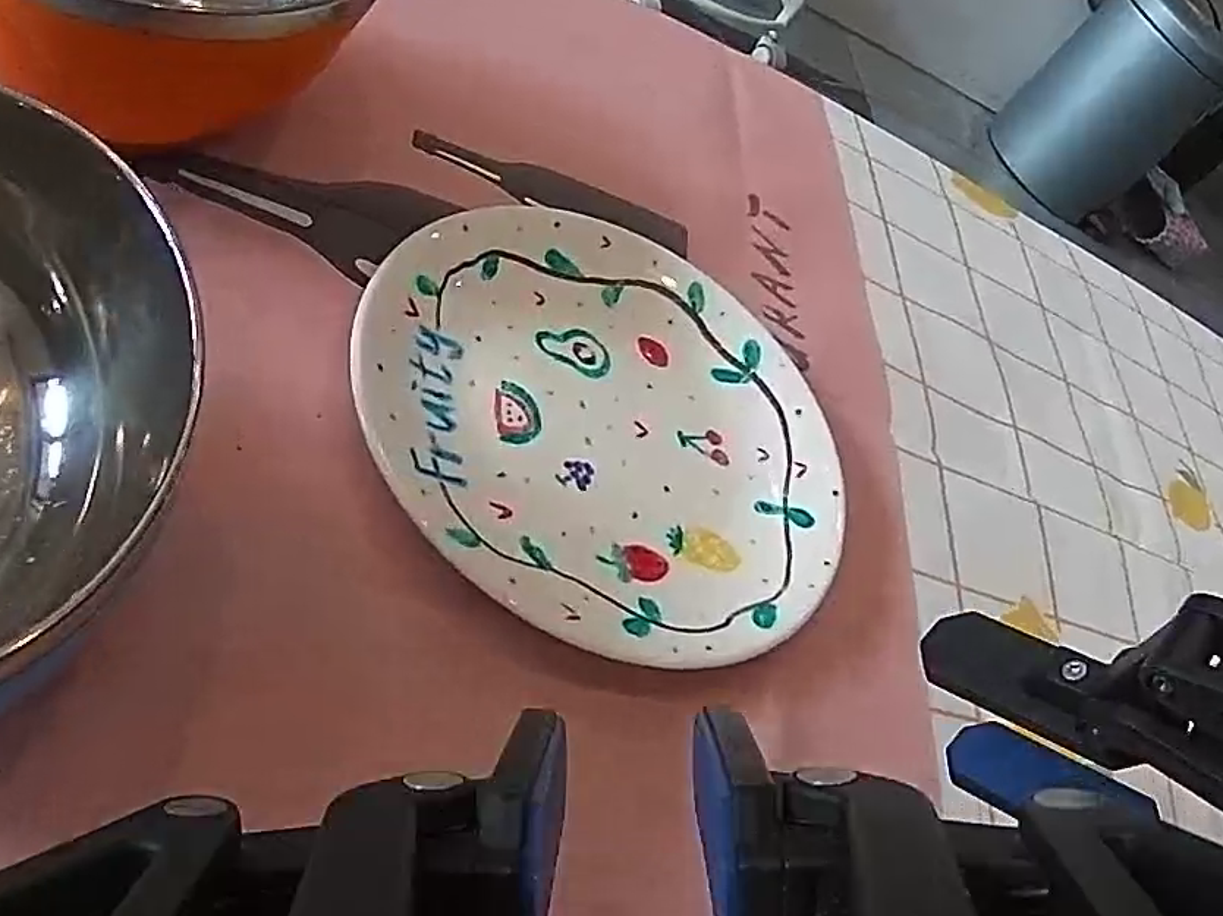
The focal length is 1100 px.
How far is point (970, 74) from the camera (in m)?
1.745
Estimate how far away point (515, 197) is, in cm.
34.7
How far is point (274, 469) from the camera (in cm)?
24.9
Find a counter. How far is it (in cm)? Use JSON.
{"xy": [1077, 312], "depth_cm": 52.5}
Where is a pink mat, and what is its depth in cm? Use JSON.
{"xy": [374, 666], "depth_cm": 23.6}
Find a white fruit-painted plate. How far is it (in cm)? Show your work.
Pixel: (596, 438)
Opposite edges: (358, 305), (845, 545)
Size in pixels = √((845 − 358)² + (545 − 305)²) = 543 px
Actual size ≈ 15.1 cm
Distance from the camera = focal length × actual size ÷ size in pixels = 1100 × 15.1 ÷ 543 = 30.6 cm
